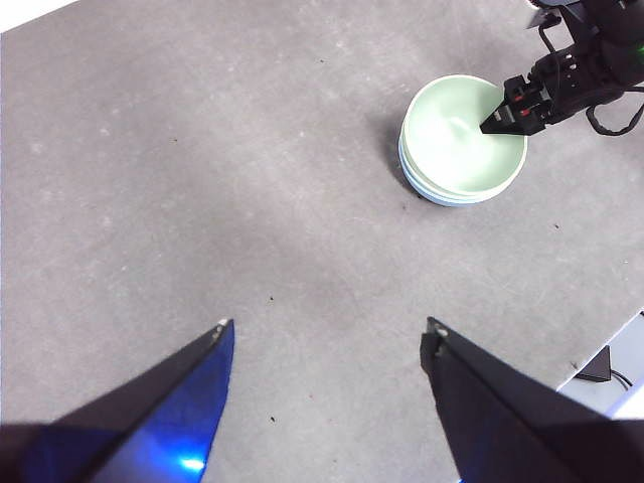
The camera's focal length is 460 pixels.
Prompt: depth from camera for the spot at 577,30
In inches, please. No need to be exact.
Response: 17 inches

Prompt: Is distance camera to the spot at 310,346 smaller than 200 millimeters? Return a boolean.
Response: False

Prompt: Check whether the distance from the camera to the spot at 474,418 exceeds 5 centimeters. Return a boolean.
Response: True

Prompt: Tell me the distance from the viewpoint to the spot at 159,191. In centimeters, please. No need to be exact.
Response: 55 centimeters

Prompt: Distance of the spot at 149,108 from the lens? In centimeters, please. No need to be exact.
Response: 60 centimeters

